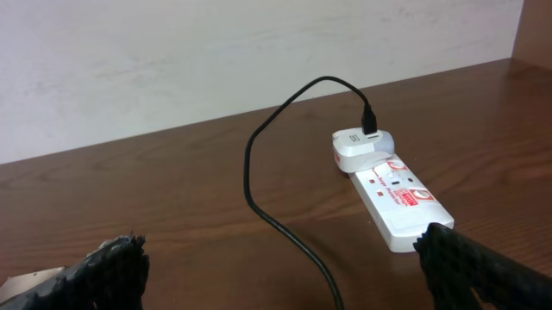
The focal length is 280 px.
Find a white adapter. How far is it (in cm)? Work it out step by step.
Pixel: (363, 151)
Edges: (335, 153), (393, 143)
Size in the image = sqrt((393 - 335)^2 + (153 - 143)^2) = 59 px
Actual size: about 7.0 cm
Depth = focal length * actual size / size in the image = 280 * 7.0 / 59 = 33.2 cm
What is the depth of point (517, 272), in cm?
6.1
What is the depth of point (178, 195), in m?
0.408
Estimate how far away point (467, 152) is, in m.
0.365
